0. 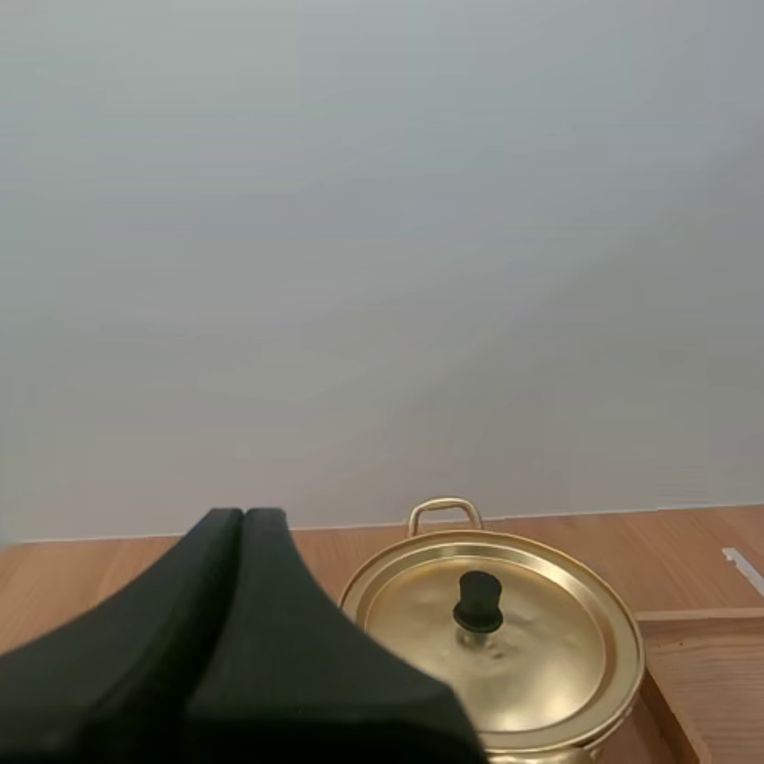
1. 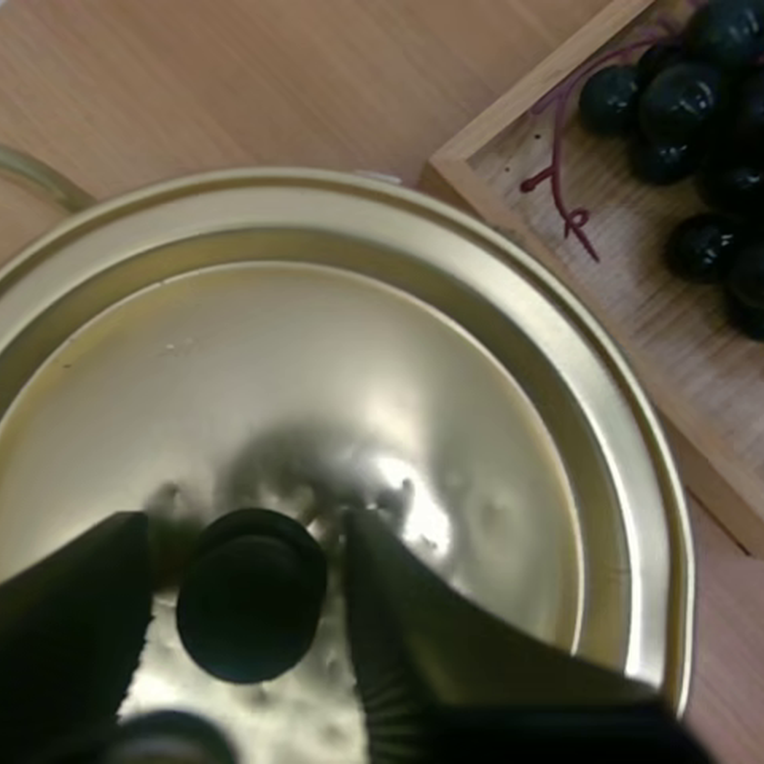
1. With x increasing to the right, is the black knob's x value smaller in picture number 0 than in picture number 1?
No.
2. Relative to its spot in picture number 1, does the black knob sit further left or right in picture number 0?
Right.
